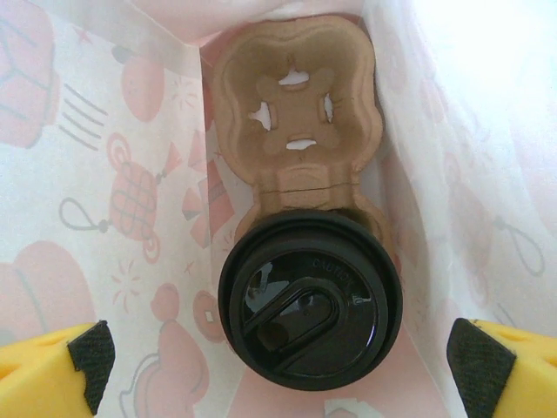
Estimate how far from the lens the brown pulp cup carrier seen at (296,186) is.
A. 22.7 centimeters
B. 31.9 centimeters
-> A
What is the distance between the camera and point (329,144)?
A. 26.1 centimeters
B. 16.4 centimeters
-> A
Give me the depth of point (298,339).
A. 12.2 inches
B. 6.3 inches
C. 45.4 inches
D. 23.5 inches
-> B
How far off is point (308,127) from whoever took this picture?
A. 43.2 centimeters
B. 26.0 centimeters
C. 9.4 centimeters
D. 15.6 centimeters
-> B
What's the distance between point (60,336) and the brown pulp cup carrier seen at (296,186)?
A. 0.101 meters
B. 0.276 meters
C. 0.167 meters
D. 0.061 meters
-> C
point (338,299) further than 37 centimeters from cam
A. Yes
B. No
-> B
